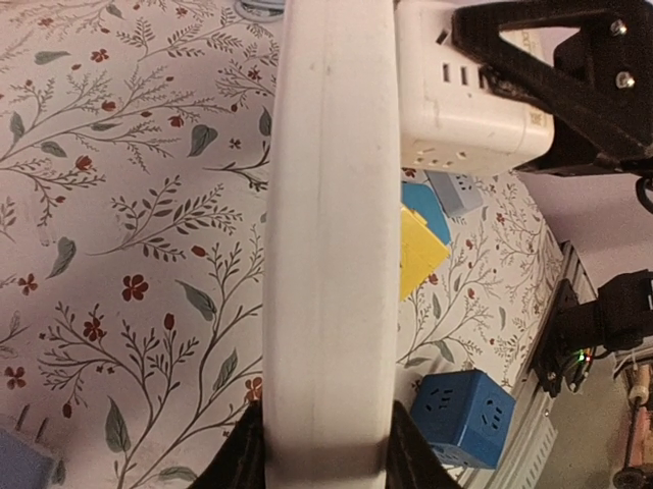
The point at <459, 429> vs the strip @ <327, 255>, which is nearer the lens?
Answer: The strip @ <327, 255>
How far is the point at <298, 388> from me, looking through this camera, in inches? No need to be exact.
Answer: 3in
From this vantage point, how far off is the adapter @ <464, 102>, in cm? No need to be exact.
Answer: 9cm
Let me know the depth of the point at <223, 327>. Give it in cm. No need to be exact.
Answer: 20cm
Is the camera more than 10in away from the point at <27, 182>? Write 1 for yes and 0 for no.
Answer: 0
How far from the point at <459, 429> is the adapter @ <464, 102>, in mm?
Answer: 193mm
